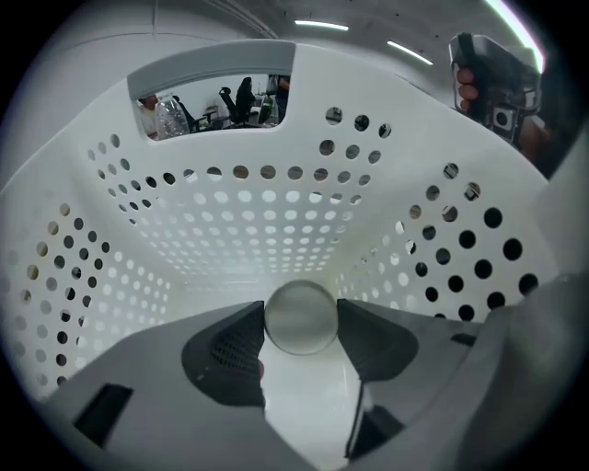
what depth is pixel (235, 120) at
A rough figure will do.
Its depth is about 2.5 m.
